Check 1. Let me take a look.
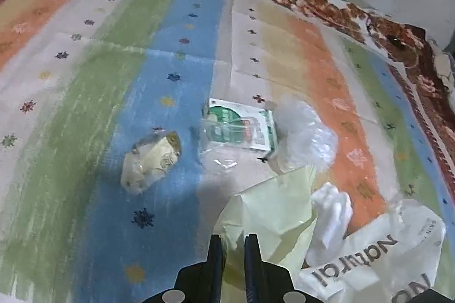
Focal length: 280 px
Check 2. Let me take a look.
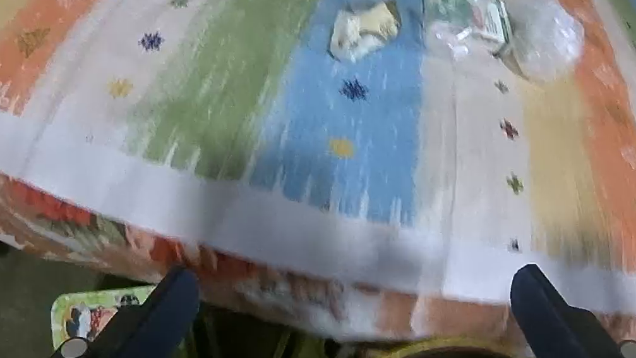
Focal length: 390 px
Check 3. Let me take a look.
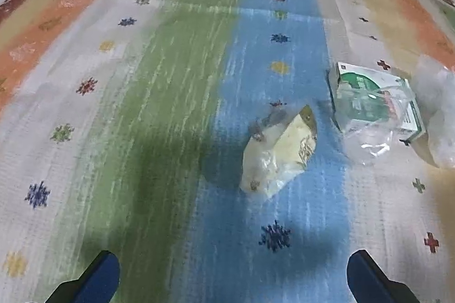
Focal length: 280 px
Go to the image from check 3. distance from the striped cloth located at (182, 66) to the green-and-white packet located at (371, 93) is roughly 19.2 cm
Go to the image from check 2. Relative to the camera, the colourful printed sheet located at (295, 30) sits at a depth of 34.4 cm.
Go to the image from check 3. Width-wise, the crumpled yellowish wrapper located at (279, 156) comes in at 4.7 cm.
